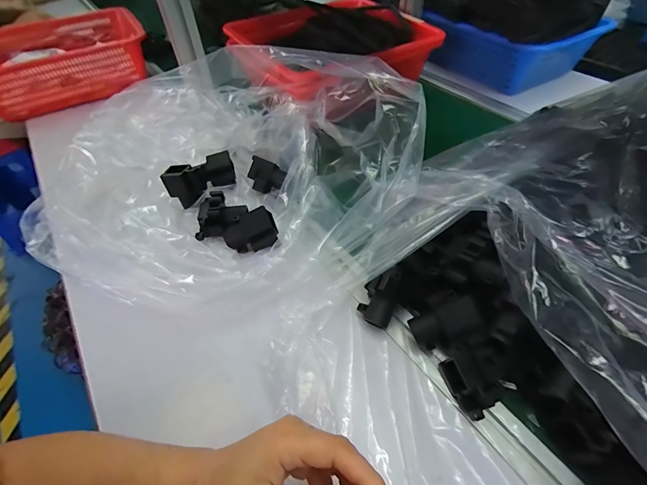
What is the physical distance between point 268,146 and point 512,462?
54.7cm

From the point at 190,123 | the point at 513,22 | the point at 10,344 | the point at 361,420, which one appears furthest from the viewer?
the point at 10,344

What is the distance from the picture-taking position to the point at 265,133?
55.7 cm

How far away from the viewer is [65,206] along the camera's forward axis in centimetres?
49.8

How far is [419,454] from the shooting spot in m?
0.299

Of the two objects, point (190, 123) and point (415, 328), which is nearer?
point (415, 328)

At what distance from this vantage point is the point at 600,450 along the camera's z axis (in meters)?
0.269

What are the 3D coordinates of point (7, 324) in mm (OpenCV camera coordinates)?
(-1301, 339, 1328)

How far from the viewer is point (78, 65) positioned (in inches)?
29.66

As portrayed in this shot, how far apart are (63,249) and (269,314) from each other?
31.1 centimetres

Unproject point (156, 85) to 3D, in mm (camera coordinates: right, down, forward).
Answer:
(-305, -287, 589)

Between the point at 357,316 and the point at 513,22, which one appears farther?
the point at 513,22

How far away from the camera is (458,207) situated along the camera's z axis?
1.173 feet

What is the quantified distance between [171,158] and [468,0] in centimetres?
71.4

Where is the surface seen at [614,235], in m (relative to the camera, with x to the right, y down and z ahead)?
(0.232, -0.006, 0.258)

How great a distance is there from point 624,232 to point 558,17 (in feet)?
1.980

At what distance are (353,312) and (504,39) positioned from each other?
27.16 inches

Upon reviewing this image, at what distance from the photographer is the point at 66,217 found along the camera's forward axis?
483 mm

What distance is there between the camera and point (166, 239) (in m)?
0.437

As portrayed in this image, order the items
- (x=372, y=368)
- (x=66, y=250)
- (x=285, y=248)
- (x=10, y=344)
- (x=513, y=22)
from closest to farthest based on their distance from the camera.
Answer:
1. (x=372, y=368)
2. (x=285, y=248)
3. (x=66, y=250)
4. (x=513, y=22)
5. (x=10, y=344)

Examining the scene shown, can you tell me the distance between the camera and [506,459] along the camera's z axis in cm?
29.7

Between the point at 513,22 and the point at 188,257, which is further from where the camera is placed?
the point at 513,22

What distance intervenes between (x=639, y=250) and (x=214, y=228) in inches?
18.16
